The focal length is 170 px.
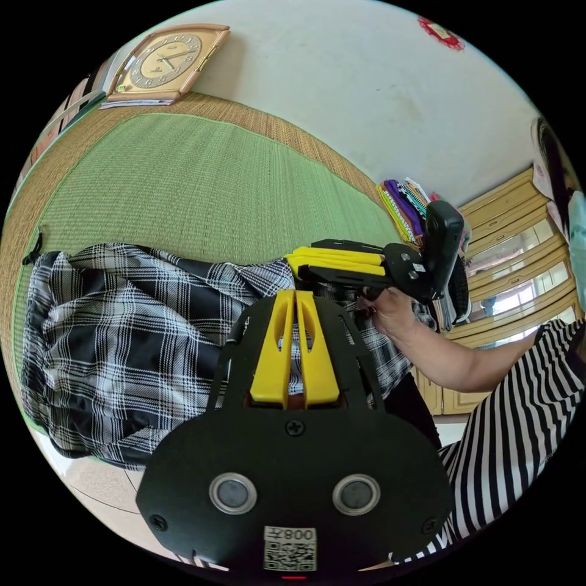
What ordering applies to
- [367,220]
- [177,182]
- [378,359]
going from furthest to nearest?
1. [367,220]
2. [378,359]
3. [177,182]

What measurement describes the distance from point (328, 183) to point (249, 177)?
0.34 meters

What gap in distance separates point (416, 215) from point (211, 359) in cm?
118.1

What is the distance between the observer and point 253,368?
0.235 feet

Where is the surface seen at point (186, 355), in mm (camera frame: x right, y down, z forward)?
(-125, 65, 167)

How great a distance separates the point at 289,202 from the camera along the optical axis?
386 mm

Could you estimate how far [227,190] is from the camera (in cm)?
29.5

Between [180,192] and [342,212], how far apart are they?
470 millimetres

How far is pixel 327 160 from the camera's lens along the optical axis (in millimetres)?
637

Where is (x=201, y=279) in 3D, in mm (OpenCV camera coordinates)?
(-122, -25, 203)

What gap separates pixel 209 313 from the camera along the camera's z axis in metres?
0.20

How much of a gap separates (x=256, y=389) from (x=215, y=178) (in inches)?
15.58

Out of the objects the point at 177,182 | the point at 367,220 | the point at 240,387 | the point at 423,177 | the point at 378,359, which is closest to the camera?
the point at 240,387

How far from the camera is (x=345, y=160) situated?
79.3 cm

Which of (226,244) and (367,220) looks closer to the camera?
(226,244)

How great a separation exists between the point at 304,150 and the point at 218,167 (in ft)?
1.50

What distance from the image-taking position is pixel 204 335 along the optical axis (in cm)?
18.6

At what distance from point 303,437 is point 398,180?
1449mm

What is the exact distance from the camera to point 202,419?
1.84 inches

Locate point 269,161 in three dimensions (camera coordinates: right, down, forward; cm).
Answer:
(-7.7, -39.7, 40.1)

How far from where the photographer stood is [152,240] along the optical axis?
193mm

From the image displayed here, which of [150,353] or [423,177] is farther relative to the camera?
[423,177]

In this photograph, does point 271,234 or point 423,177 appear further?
point 423,177
